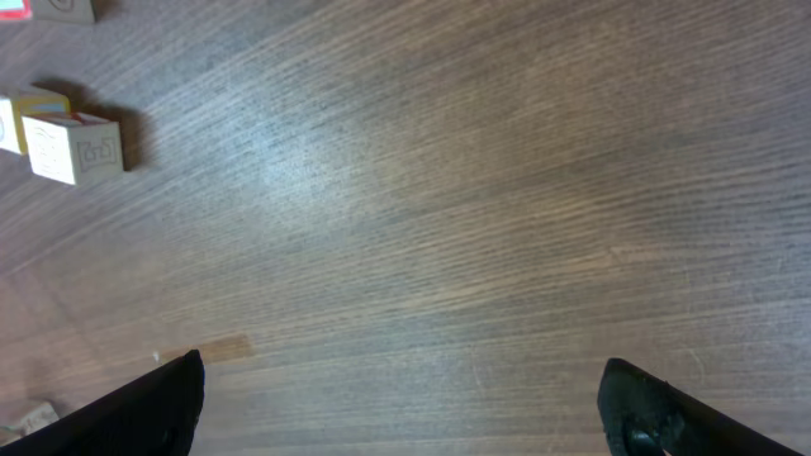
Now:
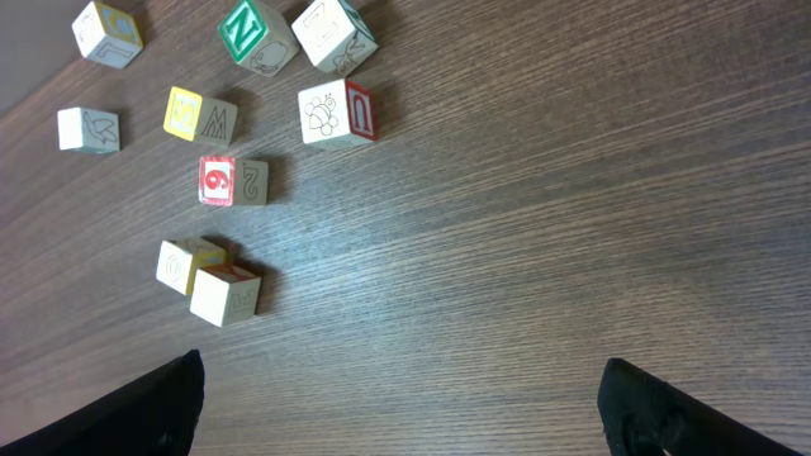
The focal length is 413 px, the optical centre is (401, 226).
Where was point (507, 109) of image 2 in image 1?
out of view
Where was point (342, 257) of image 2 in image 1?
[206, 77]
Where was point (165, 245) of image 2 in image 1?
out of view
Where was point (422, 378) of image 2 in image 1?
[324, 205]
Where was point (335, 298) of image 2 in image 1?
[209, 131]
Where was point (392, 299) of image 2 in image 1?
[273, 119]
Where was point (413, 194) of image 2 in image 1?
out of view
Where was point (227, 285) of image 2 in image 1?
[65, 131]
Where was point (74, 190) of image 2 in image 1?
out of view
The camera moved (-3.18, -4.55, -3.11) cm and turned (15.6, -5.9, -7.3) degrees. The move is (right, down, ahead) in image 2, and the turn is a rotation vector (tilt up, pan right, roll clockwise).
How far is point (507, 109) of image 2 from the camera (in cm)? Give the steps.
Match in image 1: out of view, so can't triangulate
Estimated depth ≈ 21.3 cm
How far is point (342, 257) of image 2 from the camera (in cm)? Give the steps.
Match in image 1: (206, 77)
Lens distortion: small
With the camera's turn undone = (206, 77) rotated by (-15.6, 5.9, 7.3) degrees = (277, 180)
Parallax in y = 180 - 257 = -77 px
Pixels from centre = 180 - 226 = -46 px
Depth = (focal length * move down - pixels from centre * move ahead) / parallax = (413 * (-4.55) - (-46) * (-3.11)) / (-77) = (-1879.15 - 143.06) / (-77) = -2022.21 / (-77) = 26.3 cm
